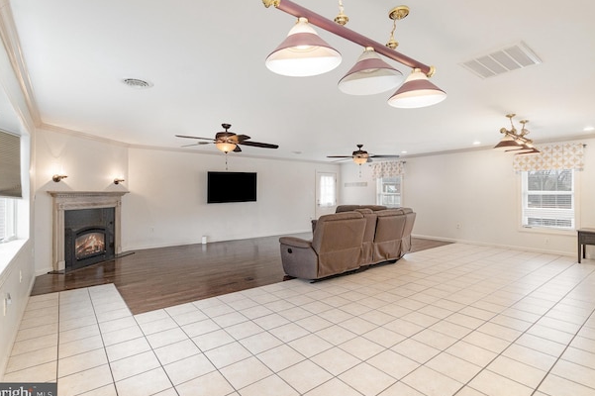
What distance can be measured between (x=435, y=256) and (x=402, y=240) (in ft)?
3.30

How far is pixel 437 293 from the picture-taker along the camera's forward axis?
13.4 ft

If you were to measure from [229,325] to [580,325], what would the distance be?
3.73 m

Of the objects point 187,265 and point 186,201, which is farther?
point 186,201

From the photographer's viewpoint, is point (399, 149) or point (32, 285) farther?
point (399, 149)

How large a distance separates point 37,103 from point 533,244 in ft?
31.4

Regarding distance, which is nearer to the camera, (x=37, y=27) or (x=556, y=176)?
(x=37, y=27)

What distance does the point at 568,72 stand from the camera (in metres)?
2.89

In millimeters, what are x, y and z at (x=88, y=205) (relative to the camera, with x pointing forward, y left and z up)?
(6007, 4136, -143)

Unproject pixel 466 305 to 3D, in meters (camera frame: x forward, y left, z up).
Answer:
(3.67, -2.11, -1.34)

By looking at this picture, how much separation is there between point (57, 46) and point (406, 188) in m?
8.90

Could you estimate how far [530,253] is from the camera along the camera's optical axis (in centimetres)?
654

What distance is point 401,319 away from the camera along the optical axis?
10.8ft

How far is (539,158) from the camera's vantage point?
6.60 metres

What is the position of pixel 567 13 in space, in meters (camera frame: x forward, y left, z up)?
(1.95, -1.83, 1.25)

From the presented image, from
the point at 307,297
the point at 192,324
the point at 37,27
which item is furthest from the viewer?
the point at 307,297

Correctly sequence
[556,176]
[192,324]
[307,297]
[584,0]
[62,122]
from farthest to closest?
[556,176], [62,122], [307,297], [192,324], [584,0]

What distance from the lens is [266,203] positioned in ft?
31.8

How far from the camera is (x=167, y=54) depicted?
260 centimetres

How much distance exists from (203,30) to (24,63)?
1.85m

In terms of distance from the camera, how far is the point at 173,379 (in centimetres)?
229

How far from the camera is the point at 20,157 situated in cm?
374

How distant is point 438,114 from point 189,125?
409 centimetres
